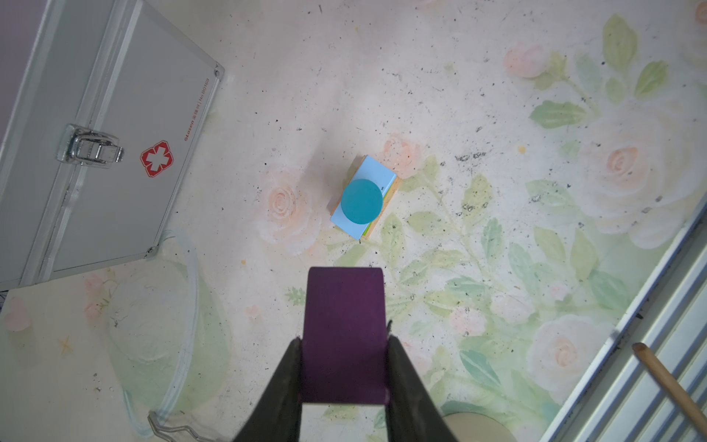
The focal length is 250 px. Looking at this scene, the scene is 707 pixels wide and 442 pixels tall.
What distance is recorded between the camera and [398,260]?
0.953 ft

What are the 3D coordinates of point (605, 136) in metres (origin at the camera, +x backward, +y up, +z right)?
(-0.256, 0.074, 0.270)

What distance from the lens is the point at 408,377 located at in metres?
0.072

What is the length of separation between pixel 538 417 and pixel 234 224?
0.408 meters

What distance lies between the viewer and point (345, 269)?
3.79 inches

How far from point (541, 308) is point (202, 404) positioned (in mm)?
434

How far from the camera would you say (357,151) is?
293 millimetres

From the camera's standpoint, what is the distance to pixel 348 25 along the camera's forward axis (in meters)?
0.290

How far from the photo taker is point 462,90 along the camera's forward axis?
0.275 m

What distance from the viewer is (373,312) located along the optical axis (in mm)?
90

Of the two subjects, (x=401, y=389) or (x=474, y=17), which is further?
(x=474, y=17)

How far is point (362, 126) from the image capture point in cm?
29.2

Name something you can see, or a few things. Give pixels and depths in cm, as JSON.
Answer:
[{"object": "purple roof-shaped block", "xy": [344, 333], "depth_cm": 8.7}]

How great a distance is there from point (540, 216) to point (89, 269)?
482 mm

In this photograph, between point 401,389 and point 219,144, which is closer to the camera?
point 401,389

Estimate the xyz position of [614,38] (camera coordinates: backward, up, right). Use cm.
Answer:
(-25.3, 16.6, 27.5)

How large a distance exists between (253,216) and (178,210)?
107 mm

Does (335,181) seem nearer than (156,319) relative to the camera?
Yes
